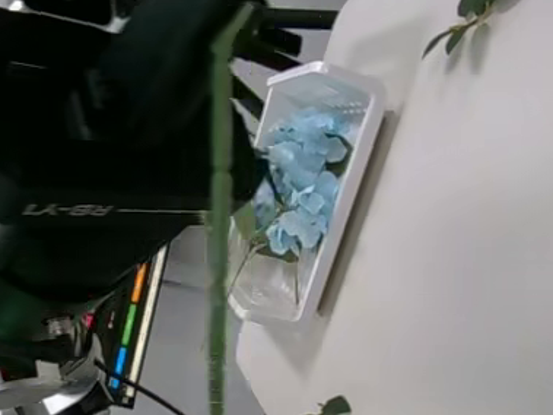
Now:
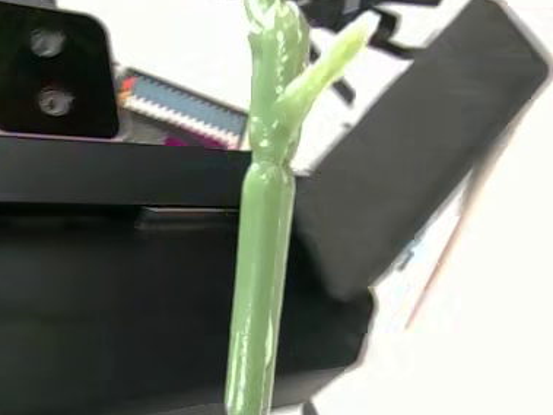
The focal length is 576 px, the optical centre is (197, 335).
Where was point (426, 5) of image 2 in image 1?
[324, 27]
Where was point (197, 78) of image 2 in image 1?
hidden
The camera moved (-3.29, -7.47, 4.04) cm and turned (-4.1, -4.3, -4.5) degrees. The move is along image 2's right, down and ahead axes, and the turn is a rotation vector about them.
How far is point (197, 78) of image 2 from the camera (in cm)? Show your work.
Same point in image 1: hidden, so can't triangulate
Depth ≈ 226.3 cm
